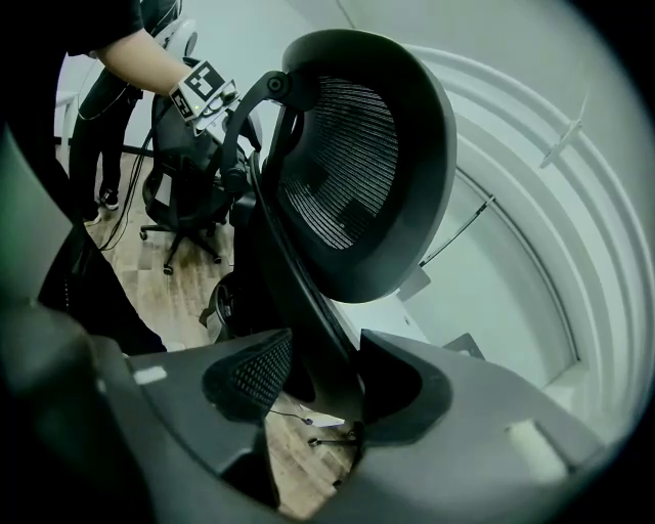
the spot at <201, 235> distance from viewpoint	112.8 cm.
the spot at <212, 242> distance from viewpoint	117.9 cm.
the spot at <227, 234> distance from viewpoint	135.2 cm.
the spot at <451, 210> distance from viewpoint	97.7 cm.
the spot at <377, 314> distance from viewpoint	69.2 cm.
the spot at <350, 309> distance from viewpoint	59.3 cm.
